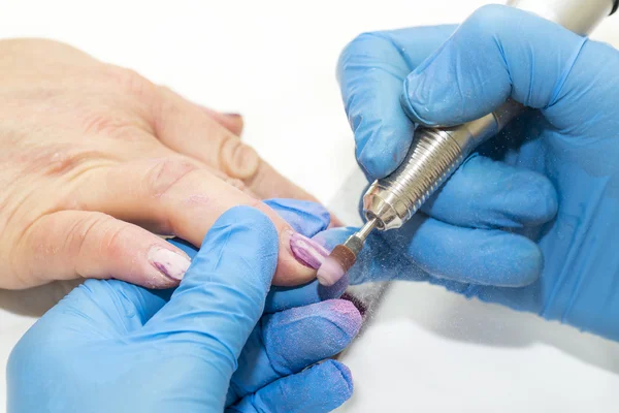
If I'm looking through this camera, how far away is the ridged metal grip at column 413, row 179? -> 26.6 centimetres.
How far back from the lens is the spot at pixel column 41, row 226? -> 29.6 centimetres.
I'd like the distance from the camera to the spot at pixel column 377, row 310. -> 31.5 centimetres.
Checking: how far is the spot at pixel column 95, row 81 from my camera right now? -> 35.0 centimetres.
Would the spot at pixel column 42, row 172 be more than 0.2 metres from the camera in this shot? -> Yep.
